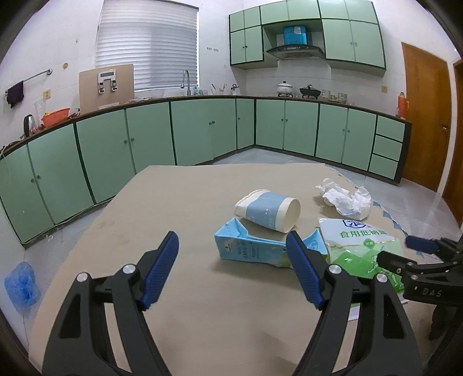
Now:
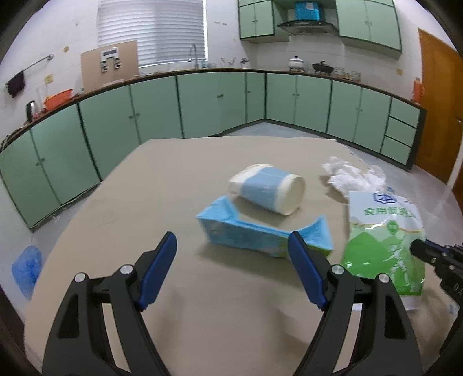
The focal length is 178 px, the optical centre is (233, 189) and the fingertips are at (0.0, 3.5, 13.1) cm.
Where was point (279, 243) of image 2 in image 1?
[283, 254]
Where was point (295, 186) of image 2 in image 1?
[292, 207]
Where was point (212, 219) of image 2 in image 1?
[227, 236]
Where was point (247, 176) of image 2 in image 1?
[251, 201]
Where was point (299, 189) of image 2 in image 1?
[295, 210]
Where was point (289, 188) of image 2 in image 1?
[287, 209]
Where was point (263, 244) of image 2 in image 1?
[269, 257]
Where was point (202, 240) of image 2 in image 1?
[215, 257]
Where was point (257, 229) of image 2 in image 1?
[266, 242]
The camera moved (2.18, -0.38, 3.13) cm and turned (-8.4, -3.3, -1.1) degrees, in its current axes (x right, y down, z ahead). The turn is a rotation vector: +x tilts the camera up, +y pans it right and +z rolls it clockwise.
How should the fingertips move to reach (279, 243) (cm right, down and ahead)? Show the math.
Match in image 1: (283, 254)
Lens distortion: too large to triangulate
Estimated depth ~ 14.8 cm
Right of the camera ~ 4.1 cm
Down from the camera ~ 4.8 cm
Offset = (right, down, depth) - fingertips = (4.1, 4.8, 14.8) - (0.0, 3.5, 13.1) = (4.1, 1.3, 1.7) cm
If I closed now, would that point be between the fingertips? maybe
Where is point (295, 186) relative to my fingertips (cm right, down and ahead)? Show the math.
Match in image 1: (292, 207)
Lens distortion: small
Without the rotation = (292, 207) rotated by (8.4, 3.3, 1.1) degrees = (303, 182)
Parallax in x = 303 - 295 = 8 px, too small to triangulate
Estimated depth ~ 19.8 cm
Right of the camera ~ 7.2 cm
Down from the camera ~ -0.4 cm
Offset = (right, down, depth) - fingertips = (7.2, -0.4, 19.8) - (0.0, 3.5, 13.1) = (7.2, -3.9, 6.7) cm
If I closed now, would that point be between the fingertips? no
